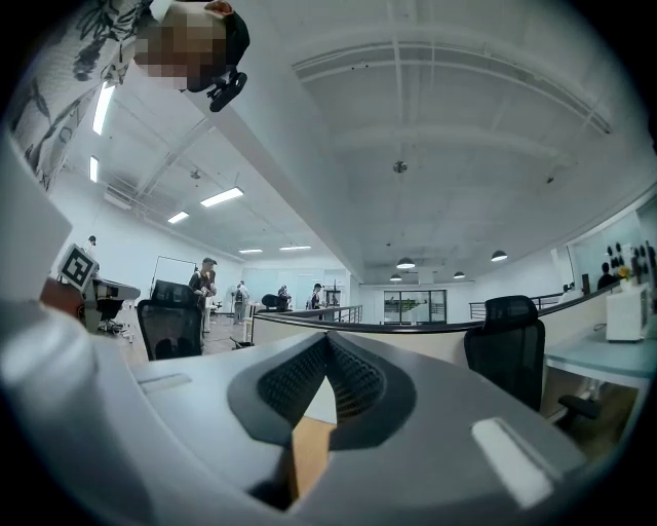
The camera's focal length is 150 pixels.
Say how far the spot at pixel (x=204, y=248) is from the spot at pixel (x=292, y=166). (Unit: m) That's roughly 5.86 metres.
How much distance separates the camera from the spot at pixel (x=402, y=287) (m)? About 6.31 metres from the camera.
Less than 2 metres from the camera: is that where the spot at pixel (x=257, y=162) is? Yep.
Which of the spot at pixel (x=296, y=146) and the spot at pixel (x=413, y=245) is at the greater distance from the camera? The spot at pixel (x=413, y=245) is the more distant one.
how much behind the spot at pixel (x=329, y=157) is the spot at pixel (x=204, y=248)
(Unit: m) 2.79 metres farther.
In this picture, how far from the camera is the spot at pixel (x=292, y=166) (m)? 1.31 metres or so.
